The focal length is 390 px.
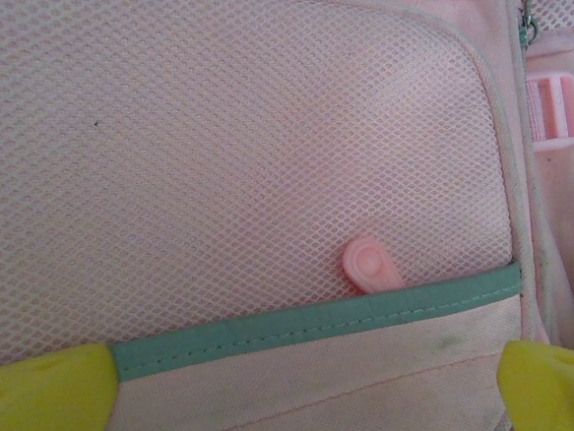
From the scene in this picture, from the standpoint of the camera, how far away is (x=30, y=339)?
0.287 feet

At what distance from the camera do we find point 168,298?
0.319 ft

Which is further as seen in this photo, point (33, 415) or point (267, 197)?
point (267, 197)

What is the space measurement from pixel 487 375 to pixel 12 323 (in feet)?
0.431

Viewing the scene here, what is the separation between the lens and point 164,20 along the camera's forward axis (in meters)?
0.095

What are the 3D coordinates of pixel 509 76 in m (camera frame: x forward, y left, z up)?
(0.141, -0.083, 0.052)

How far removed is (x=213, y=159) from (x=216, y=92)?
17mm

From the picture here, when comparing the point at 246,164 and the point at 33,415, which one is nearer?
the point at 33,415

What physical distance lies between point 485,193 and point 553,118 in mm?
61

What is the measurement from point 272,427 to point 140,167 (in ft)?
0.251

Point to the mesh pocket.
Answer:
(228,159)

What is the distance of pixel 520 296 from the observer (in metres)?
0.125

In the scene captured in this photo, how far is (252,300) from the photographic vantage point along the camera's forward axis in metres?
0.104

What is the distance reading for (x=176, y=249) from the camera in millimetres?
98

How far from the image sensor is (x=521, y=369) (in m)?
0.083

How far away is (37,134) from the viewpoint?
8.7 centimetres

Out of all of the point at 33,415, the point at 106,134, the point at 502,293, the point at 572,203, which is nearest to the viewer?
the point at 33,415

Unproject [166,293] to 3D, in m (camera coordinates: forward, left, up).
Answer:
(0.097, 0.030, -0.020)
